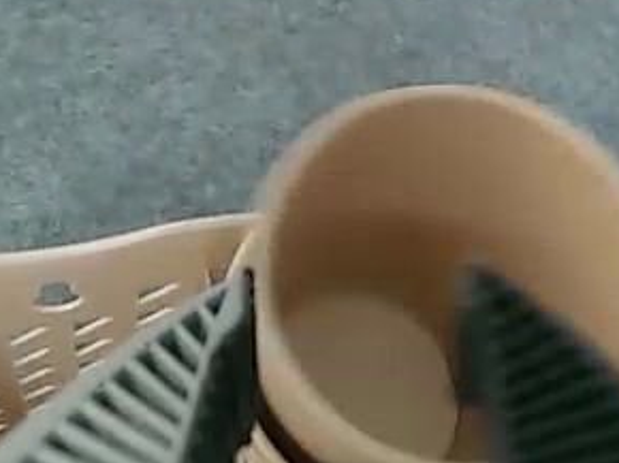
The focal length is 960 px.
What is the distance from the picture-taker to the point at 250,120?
410 millimetres

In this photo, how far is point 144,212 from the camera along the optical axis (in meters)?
0.384

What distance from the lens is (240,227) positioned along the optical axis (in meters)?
0.218

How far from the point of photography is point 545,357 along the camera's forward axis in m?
0.108

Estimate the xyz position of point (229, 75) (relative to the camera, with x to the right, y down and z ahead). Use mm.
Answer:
(-35, -68, 419)

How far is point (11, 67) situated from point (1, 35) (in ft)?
0.056

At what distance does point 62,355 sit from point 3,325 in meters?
0.022

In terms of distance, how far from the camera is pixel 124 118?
0.401 meters

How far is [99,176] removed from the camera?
15.27 inches

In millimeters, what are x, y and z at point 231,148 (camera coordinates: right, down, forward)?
(-33, -35, 403)

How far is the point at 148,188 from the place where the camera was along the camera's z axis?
38.9cm

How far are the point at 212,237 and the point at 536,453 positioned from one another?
133 mm

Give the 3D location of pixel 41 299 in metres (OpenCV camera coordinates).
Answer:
(-0.061, 0.015, 0.227)

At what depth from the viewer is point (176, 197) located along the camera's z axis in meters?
0.389

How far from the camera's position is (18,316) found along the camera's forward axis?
0.219 meters
